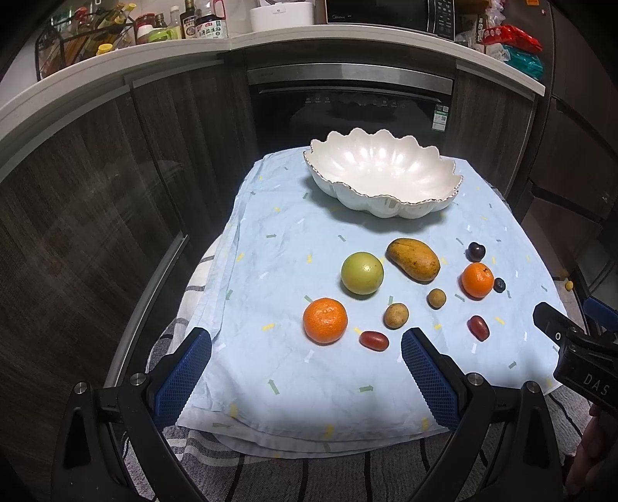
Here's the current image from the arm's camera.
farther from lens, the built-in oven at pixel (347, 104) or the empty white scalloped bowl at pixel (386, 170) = built-in oven
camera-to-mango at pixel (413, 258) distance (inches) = 10.5
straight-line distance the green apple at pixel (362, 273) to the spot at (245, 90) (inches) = 24.9
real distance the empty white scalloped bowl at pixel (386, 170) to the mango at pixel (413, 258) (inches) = 10.6
